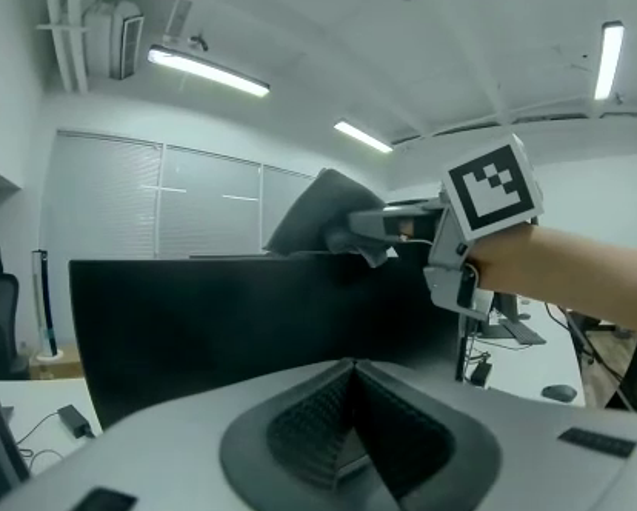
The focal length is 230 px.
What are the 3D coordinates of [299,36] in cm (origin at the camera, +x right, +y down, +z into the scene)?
(-28.5, -238.2, 196.4)

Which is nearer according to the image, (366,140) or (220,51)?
(220,51)

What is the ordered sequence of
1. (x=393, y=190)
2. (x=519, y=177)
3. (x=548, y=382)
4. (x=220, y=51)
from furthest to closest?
1. (x=393, y=190)
2. (x=220, y=51)
3. (x=548, y=382)
4. (x=519, y=177)

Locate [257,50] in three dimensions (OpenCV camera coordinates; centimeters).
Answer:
(-82.4, -250.3, 227.4)

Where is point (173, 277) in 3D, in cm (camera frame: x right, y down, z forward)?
(-13.1, 2.0, 19.6)

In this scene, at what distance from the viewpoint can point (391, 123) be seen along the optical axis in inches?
152.72

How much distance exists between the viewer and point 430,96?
2.91 metres

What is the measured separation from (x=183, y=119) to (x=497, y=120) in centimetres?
477.5

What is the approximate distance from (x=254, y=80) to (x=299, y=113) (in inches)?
55.54

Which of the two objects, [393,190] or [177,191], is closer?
[177,191]

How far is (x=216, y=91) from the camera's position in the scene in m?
2.47

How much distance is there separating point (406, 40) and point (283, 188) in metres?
2.46

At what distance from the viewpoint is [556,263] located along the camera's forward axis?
0.420ft

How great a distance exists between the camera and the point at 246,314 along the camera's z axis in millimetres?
226

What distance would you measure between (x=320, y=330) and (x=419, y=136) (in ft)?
16.32

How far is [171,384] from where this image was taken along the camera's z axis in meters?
0.19

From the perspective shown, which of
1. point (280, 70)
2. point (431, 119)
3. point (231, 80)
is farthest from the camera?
point (431, 119)

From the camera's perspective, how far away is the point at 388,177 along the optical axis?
15.365 ft

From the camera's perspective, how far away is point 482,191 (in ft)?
0.47

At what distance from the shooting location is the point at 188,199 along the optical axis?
94.96 inches

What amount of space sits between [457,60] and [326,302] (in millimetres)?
3580

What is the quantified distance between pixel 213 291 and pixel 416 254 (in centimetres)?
22.3

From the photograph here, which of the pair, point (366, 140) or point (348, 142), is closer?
point (366, 140)
